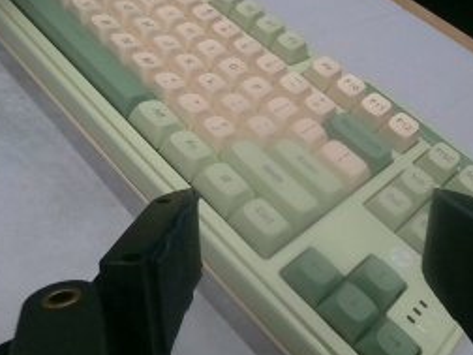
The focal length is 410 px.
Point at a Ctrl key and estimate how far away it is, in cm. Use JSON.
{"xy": [263, 228], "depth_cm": 16.1}
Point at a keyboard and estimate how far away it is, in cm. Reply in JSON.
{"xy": [198, 89], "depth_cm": 20.7}
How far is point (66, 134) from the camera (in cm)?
20.0
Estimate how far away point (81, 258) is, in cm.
16.2
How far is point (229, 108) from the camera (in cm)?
19.9
